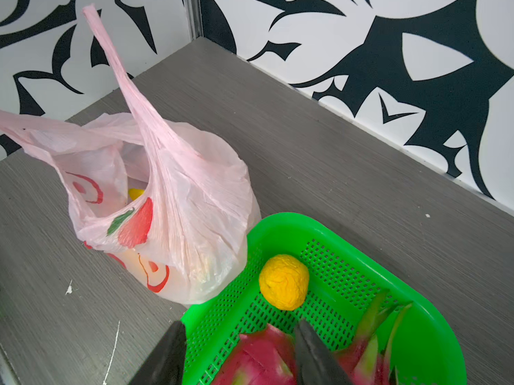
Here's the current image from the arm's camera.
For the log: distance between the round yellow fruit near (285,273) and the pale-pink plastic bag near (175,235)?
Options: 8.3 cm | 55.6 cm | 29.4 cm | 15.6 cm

15.6 cm

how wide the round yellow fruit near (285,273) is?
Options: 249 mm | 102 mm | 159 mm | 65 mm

65 mm

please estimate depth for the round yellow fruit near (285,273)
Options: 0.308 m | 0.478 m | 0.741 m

0.308 m

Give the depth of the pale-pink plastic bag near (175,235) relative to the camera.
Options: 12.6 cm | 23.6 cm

23.6 cm

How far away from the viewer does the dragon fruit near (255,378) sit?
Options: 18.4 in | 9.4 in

9.4 in

